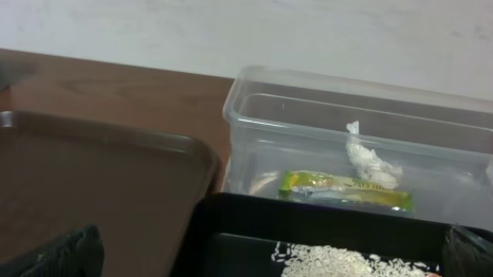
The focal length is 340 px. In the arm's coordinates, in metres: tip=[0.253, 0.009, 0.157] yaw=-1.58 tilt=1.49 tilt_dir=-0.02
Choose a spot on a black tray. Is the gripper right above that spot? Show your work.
Black tray: at (240, 224)
Where the gripper would land: below the picture
Gap right in the picture ≈ -0.013 m
Gap up in the picture ≈ 0.161 m
Picture right, in the arm's axes = (cos(yaw), sin(yaw)) = (cos(-1.58), sin(-1.58)) = (-0.009, -1.000)
Picture up, in the arm's axes = (-sin(yaw), cos(yaw)) = (1.000, -0.009)
Move = gap right × picture right + gap up × picture up = -0.013 × (-0.009, -1.000) + 0.161 × (1.000, -0.009) = (0.161, 0.012) m
Target = tip + move = (0.253, 0.009) + (0.161, 0.012) = (0.414, 0.021) m
Length of the move = √(0.161² + 0.012²) = 0.161 m
Lined up (within 0.02 m)? 0.161 ≥ 0.02, so no
